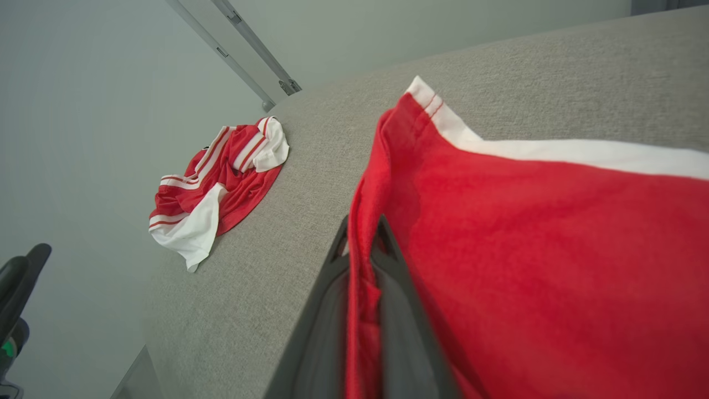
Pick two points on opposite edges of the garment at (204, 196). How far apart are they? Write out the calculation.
Real size ≈ 22.0 cm
Edges: (160, 244), (277, 120)
Apparent size = √((277 - 160)² + (244 - 120)²) = 170 px
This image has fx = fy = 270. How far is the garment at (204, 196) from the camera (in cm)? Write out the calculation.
Depth = focal length × real size / apparent size = 270 × 22.0 / 170 = 34.9 cm
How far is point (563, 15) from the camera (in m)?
0.44
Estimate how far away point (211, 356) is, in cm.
24.0
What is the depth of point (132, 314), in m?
0.80
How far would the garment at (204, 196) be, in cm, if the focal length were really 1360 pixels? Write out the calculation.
Depth = focal length × real size / apparent size = 1360 × 22.0 / 170 = 176.0 cm
